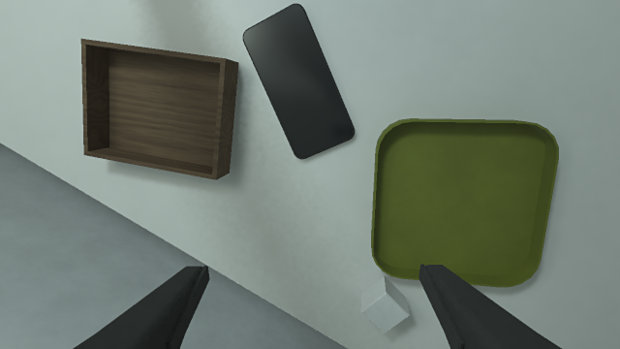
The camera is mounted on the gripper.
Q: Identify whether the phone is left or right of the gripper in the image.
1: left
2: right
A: 1
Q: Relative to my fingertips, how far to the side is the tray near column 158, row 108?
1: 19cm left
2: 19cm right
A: 1
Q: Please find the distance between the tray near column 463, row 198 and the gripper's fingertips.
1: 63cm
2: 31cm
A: 2
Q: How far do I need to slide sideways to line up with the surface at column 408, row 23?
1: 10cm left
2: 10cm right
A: 2
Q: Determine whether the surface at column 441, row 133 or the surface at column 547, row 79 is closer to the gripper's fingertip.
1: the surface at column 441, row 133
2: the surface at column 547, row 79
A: 1
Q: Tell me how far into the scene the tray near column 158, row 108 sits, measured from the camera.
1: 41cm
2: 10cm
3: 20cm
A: 1
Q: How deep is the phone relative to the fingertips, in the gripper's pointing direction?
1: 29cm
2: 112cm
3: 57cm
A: 1
